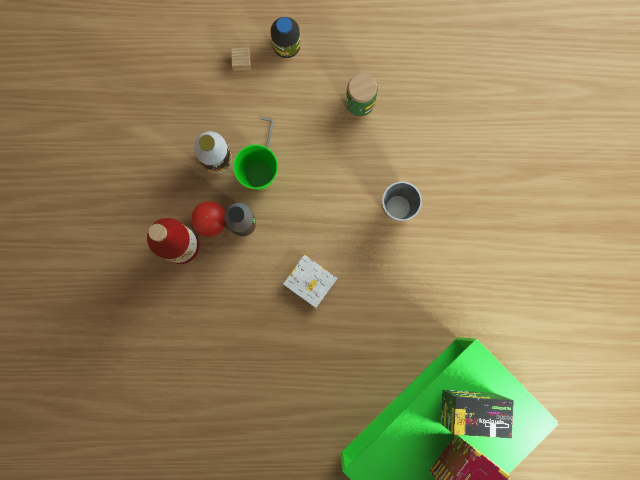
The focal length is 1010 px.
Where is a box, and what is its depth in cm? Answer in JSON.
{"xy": [310, 281], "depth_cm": 204.5}
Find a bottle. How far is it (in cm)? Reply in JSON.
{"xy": [240, 219], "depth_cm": 191.4}
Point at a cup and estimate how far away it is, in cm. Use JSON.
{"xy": [402, 201], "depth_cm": 208.1}
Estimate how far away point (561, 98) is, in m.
2.10
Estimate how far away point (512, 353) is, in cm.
205.8
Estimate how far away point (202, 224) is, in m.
2.02
